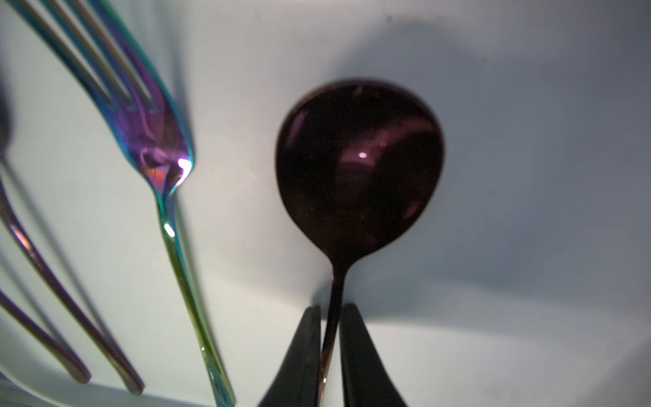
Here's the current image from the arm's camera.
Q1. If the arm carries something sideways from the iridescent fork at (155, 141) to the dark purple spoon at (359, 169), which direction does it move across the picture, right or left?
A1. right

Q2. If the iridescent fork at (155, 141) is to end up where the dark purple spoon at (359, 169) is now, must it go right or left in the camera view?
A2. right

